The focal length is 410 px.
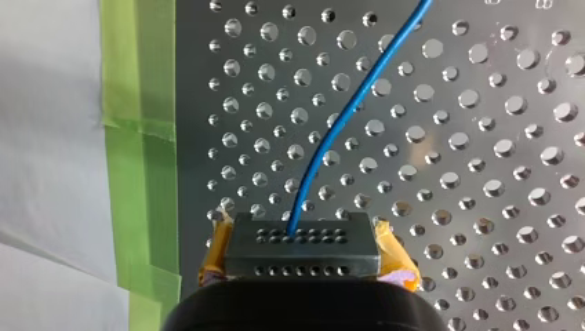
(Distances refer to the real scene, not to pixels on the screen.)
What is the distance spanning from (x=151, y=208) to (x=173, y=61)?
9.6 cm

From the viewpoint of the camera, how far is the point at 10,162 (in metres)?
0.30

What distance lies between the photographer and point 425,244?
0.22 meters

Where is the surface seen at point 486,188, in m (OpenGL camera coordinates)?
(0.093, -0.005, -0.201)

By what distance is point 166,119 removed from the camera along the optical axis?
0.24 meters

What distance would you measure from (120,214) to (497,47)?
241 millimetres

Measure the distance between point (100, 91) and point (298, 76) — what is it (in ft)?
0.42

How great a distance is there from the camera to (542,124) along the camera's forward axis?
18.6cm

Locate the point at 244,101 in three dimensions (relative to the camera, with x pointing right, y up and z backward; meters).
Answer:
(-0.027, 0.041, -0.226)

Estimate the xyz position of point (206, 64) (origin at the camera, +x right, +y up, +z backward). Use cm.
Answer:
(-4.8, 6.2, -22.7)

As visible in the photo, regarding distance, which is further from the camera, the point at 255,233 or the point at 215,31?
the point at 215,31

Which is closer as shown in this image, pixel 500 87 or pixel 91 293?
pixel 500 87

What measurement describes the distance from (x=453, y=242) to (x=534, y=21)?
0.356ft

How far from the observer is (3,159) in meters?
0.30

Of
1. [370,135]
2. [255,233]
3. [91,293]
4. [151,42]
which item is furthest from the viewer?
[91,293]

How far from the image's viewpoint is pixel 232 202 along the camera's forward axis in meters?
0.25

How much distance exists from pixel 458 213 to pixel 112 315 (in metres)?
0.26

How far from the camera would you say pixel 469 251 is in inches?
8.39

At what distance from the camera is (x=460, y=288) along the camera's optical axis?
8.73 inches

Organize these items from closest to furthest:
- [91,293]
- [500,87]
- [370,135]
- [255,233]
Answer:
[255,233] < [500,87] < [370,135] < [91,293]

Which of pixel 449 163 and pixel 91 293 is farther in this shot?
pixel 91 293

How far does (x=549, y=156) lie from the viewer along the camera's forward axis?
0.619ft

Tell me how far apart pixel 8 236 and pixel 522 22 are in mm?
370
